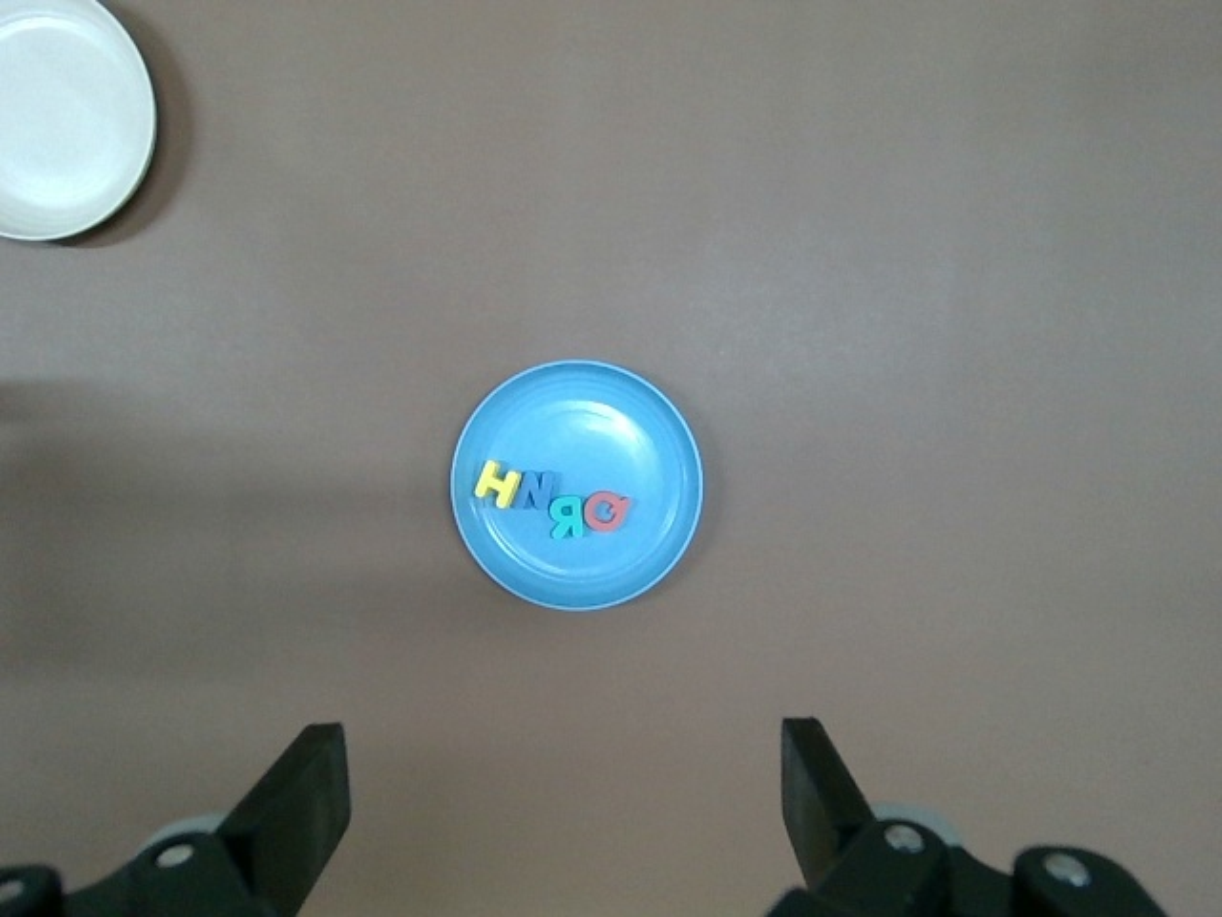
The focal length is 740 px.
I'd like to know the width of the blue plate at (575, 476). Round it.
0.20 metres
